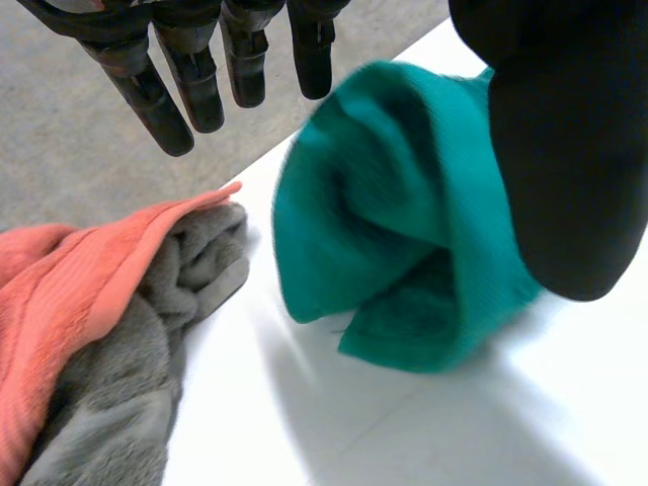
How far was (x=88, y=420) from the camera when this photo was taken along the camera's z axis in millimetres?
221

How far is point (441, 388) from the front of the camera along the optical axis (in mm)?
168

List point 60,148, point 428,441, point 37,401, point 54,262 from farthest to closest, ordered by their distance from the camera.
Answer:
point 60,148, point 54,262, point 37,401, point 428,441

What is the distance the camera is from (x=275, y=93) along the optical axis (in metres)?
0.63

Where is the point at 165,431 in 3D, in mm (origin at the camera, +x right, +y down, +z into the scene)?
(-95, 111, 236)

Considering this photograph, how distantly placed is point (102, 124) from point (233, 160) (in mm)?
191

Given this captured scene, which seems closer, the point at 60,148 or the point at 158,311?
the point at 158,311

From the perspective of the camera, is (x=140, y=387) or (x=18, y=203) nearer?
(x=140, y=387)

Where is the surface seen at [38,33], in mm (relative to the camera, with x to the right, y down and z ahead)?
(-363, -270, 501)

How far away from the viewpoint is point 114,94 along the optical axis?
21.74 inches

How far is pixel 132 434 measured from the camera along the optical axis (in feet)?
0.74

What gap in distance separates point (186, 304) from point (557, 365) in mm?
249

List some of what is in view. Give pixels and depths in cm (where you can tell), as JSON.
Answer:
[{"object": "towel", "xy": [375, 224]}, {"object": "grey cloth", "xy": [153, 376], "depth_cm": 25.2}, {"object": "orange cloth", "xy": [71, 294], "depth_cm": 24.1}]

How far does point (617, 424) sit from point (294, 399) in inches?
5.50

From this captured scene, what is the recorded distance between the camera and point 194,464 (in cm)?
21.2

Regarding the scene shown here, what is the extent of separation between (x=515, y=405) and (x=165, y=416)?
19.7 centimetres

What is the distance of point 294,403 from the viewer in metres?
0.21

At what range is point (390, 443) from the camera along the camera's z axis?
0.532ft
